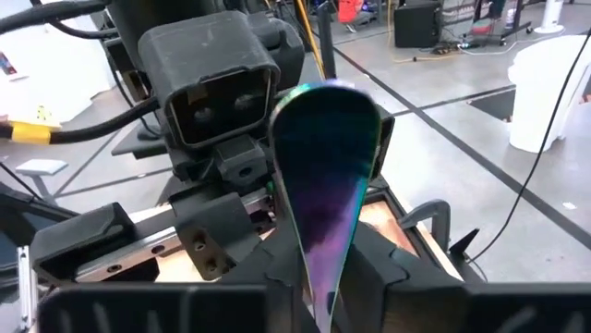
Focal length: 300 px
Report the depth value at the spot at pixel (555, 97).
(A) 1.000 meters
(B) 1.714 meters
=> (B) 1.714 meters
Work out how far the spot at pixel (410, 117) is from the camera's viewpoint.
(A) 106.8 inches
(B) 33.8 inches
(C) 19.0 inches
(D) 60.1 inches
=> (A) 106.8 inches
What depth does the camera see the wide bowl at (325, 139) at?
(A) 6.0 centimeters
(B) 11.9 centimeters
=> (A) 6.0 centimeters
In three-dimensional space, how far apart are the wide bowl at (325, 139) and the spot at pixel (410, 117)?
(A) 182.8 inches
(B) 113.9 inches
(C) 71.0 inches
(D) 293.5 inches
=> (B) 113.9 inches
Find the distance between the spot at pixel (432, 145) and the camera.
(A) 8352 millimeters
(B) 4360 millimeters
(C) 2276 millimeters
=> (C) 2276 millimeters
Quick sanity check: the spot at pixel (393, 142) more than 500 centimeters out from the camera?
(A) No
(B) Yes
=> (A) No
